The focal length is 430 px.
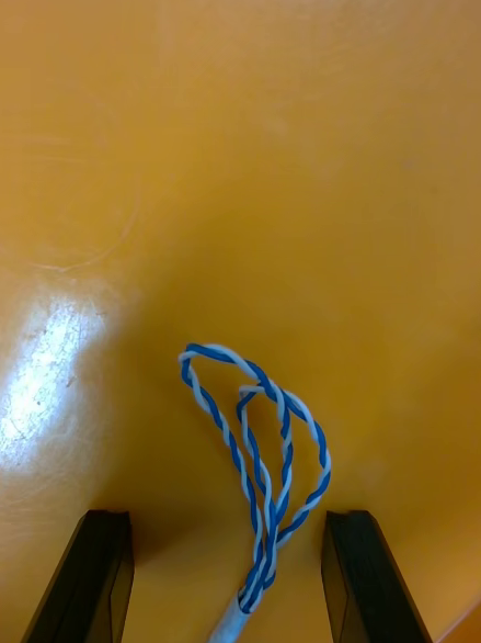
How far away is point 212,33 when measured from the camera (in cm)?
7.0

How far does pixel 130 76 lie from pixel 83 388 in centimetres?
6.1

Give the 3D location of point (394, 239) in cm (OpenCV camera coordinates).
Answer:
(2.9, -1.5, 8.1)

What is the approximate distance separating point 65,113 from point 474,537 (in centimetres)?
12.7

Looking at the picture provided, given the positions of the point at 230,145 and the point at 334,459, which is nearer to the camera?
the point at 230,145

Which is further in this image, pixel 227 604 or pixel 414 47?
pixel 227 604

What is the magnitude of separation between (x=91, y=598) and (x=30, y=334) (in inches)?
1.97

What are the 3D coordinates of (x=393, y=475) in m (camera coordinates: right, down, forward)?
(0.035, 0.035, 0.099)

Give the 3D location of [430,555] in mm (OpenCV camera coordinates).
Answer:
(46, 57, 107)

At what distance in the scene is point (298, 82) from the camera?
72 mm

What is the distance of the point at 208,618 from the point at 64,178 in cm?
11.2

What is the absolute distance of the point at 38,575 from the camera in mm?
108

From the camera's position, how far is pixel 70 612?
72mm

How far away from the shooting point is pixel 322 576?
10.3cm

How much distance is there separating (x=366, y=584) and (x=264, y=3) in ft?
0.335

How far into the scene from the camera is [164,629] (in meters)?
0.114

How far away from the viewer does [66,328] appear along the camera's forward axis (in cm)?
8.6

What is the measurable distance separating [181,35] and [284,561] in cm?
11.4

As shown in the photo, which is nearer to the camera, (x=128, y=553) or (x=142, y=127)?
(x=142, y=127)

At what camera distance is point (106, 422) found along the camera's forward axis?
0.093 metres

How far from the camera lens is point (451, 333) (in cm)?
8.8
